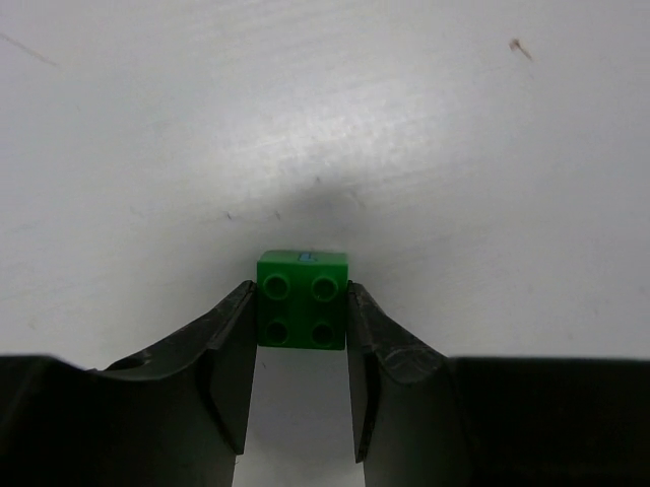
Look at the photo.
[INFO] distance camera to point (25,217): 15.4 cm.
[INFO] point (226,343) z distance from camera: 9.3 cm.
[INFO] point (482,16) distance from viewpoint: 14.4 cm.
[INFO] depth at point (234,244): 15.5 cm.
